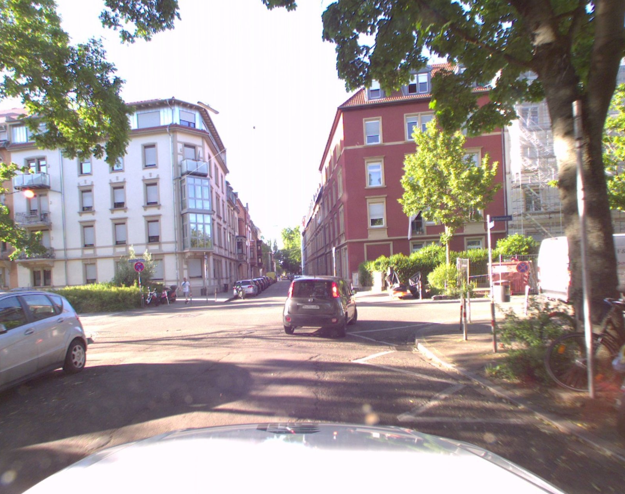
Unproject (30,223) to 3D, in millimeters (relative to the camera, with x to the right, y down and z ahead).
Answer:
(-25286, -2147, 32289)

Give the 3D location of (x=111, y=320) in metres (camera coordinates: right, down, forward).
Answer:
(-8.59, 3.07, 15.30)

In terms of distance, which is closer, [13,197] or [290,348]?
[290,348]

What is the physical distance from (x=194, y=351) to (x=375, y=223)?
97.9 feet

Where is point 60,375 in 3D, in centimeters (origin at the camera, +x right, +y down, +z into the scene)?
(-446, 224, 620)

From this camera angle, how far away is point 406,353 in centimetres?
746

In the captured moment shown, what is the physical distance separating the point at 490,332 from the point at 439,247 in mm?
21786

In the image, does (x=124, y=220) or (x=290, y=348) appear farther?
(x=124, y=220)

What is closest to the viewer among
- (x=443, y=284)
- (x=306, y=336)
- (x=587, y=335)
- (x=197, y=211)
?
(x=587, y=335)

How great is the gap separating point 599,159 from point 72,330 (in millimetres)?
8594

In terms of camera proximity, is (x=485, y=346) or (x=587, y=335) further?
(x=485, y=346)

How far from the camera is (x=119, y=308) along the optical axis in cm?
2102

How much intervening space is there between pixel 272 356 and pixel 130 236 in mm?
30114

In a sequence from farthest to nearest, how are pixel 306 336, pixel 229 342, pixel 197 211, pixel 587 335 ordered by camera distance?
pixel 197 211
pixel 306 336
pixel 229 342
pixel 587 335

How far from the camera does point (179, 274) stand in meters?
31.9

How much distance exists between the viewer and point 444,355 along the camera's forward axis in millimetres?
7044

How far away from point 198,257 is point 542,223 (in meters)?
26.9

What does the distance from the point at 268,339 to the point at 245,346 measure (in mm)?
929

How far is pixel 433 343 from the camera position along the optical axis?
7882mm

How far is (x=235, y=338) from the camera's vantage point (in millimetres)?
9084

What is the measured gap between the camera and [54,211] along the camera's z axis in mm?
33262

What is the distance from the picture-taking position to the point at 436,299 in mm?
19468

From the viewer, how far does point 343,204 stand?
3276 centimetres
